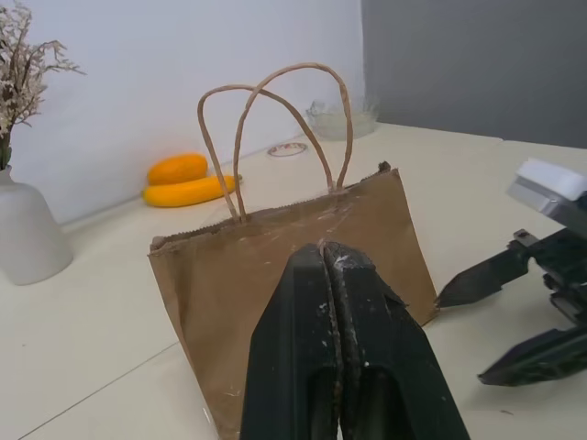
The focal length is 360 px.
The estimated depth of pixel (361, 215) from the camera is 26 cm.
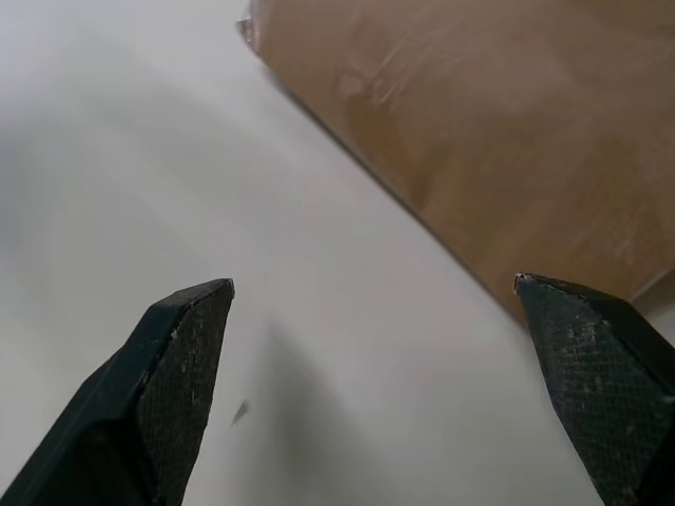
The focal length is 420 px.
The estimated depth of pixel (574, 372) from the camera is 8 cm.
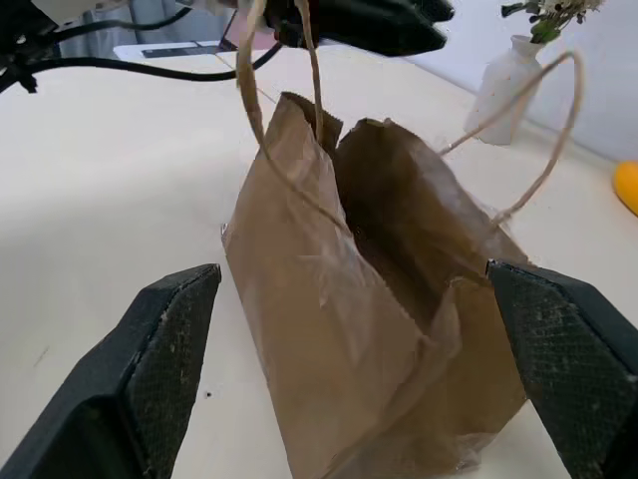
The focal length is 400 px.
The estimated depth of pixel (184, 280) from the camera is 8 cm.
